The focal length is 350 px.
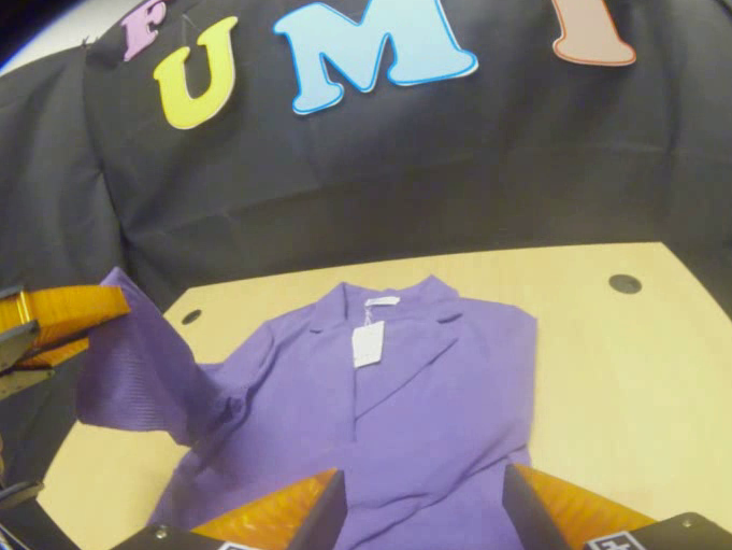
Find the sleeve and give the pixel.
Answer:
(139, 377)

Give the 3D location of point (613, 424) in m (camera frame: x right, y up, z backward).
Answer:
(0.232, -0.155, -0.236)

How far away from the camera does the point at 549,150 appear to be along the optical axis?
1.595ft

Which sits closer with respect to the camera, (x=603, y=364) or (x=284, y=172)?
(x=603, y=364)

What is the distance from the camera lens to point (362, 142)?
58.7 cm

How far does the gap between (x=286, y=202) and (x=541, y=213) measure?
1.640 feet

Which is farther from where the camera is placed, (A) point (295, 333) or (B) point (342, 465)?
(A) point (295, 333)

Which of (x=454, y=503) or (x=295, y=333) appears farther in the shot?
(x=295, y=333)

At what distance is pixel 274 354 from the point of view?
1.557 ft

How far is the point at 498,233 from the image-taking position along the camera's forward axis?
0.596 m

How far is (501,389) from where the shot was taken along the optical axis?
11.30 inches

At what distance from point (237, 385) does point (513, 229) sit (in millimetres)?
538

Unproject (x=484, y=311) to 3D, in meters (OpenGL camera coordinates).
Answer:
(0.156, -0.053, -0.437)

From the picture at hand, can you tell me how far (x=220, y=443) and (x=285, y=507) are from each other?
31.1 cm

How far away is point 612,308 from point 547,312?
0.313 ft

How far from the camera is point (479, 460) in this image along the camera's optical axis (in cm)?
22.9

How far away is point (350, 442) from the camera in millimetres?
307

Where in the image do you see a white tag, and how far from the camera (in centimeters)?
(368, 343), 44.9 centimeters

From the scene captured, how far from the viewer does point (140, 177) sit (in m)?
0.806
